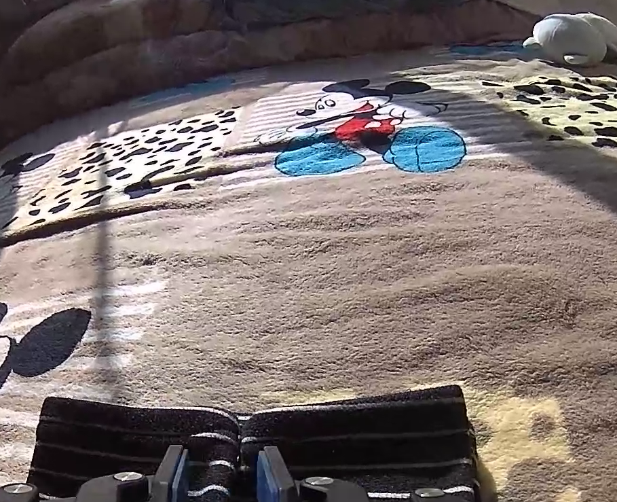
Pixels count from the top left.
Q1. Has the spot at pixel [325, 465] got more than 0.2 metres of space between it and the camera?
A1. No

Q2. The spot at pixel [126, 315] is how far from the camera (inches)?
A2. 11.9 inches

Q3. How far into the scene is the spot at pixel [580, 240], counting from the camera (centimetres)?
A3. 29.6 centimetres

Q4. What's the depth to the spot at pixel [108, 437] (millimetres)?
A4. 160 millimetres

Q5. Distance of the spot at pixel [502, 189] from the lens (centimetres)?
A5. 37.1 centimetres

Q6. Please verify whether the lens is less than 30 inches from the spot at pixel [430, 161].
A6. Yes

